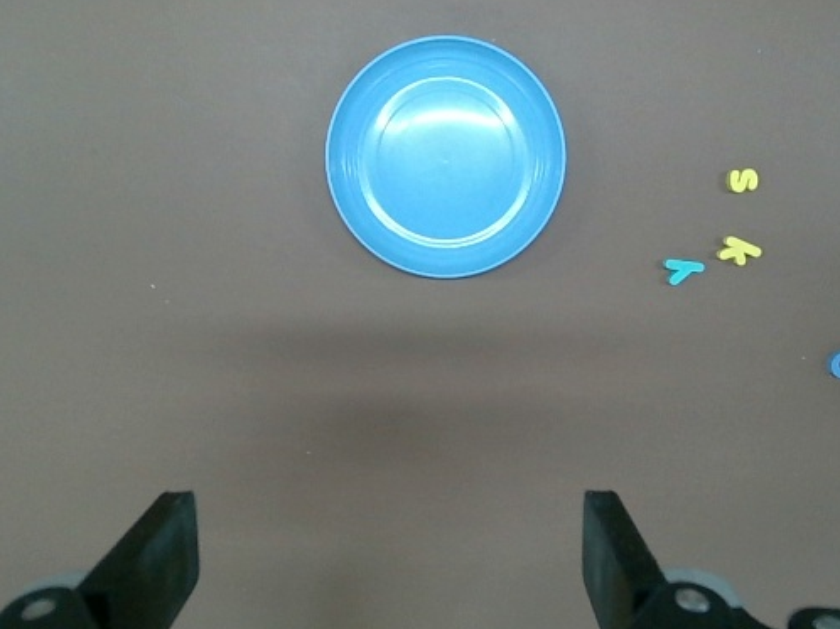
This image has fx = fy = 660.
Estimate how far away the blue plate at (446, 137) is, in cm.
54.4
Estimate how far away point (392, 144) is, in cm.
55.1
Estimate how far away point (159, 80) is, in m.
0.55
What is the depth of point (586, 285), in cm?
57.7
